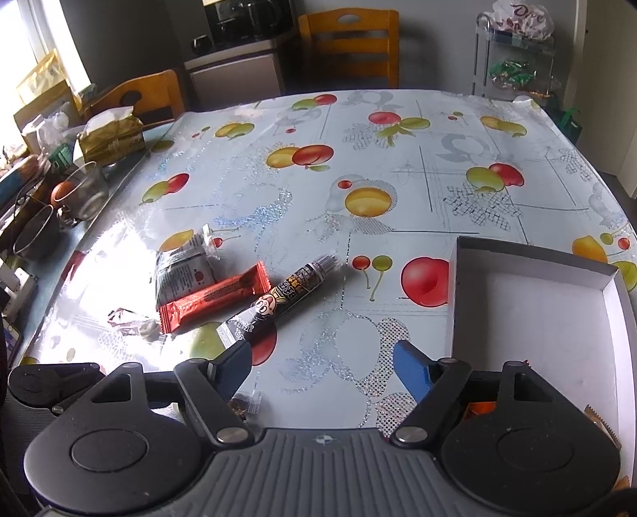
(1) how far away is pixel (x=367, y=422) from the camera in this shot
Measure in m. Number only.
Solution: 0.198
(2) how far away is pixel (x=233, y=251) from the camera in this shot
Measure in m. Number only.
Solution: 0.331
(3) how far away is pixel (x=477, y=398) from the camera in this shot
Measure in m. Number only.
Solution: 0.075
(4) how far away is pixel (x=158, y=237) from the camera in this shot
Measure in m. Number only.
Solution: 0.372
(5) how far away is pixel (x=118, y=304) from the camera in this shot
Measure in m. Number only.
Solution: 0.309
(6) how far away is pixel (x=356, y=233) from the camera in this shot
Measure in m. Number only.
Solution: 0.317
